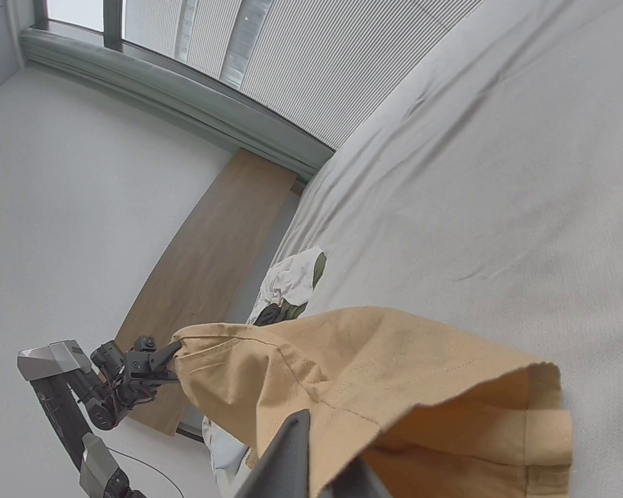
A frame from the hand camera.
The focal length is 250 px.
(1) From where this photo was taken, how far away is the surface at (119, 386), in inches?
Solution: approx. 13.8 inches
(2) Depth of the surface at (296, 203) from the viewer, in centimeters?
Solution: approx. 160.4 centimeters
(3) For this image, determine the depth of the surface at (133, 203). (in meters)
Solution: approx. 1.155 meters
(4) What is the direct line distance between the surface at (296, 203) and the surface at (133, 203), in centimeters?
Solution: approx. 93.7 centimeters
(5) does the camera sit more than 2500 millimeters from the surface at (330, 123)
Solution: nope
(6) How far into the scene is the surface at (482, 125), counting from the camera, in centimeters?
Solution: approx. 29.8 centimeters
